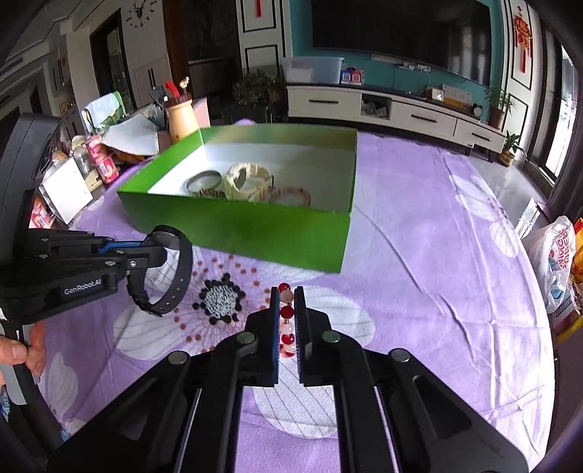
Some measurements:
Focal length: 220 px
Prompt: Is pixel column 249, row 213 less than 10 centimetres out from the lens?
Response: No.

